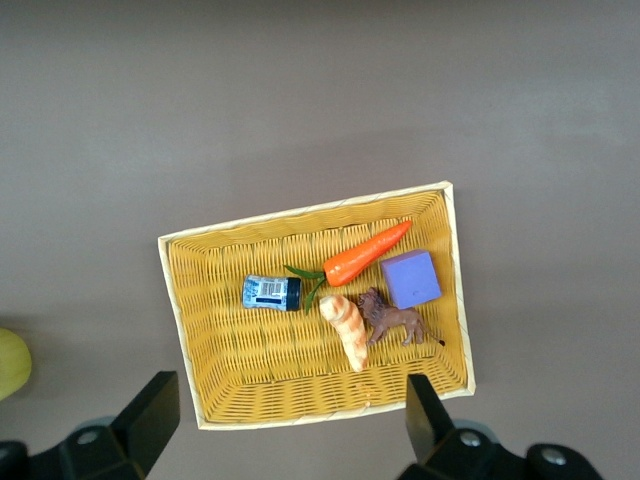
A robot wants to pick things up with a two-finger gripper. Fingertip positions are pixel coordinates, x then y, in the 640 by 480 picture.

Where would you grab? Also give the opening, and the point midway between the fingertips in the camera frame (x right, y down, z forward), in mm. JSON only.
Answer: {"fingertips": [[272, 311], [275, 268]], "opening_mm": 64, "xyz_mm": [-70, 69, 554]}

